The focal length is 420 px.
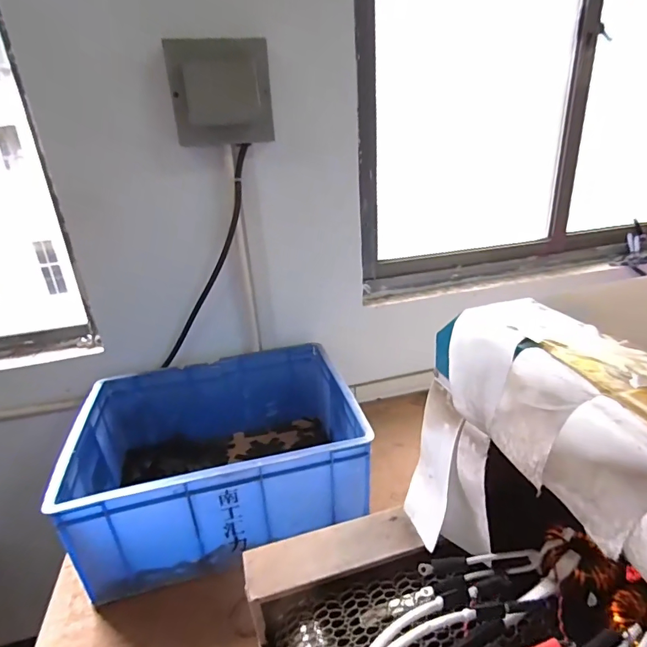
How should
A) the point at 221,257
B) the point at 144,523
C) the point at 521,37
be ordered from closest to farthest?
the point at 144,523, the point at 221,257, the point at 521,37

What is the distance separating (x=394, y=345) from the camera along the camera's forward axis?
1.19 meters

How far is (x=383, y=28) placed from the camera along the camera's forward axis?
3.960ft

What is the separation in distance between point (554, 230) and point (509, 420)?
3.682ft

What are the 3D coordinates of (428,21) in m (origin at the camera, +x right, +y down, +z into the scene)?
(0.295, -0.849, 1.192)

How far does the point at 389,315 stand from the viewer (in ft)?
3.83

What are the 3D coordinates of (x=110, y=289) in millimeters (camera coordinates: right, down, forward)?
(-510, -81, 1013)

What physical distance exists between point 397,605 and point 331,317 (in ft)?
2.39

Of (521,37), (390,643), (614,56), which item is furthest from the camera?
(614,56)

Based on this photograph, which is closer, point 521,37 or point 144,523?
point 144,523

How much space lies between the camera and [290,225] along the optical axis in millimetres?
1024

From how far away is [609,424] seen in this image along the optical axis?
0.905 ft

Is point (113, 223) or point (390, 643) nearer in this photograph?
point (390, 643)

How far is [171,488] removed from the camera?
68.6cm

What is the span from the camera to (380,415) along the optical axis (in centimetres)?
114.9

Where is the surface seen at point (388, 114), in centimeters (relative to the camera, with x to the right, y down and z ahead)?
(20.0, -64.7, 131.0)

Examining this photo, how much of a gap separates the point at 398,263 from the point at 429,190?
14.18 inches

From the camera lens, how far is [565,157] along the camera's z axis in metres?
1.23

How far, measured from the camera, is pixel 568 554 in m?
0.48

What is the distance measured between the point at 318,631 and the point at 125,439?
68.3 centimetres

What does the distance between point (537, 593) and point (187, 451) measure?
865 mm

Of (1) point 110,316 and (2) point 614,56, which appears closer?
(1) point 110,316

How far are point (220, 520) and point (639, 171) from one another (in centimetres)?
178.7
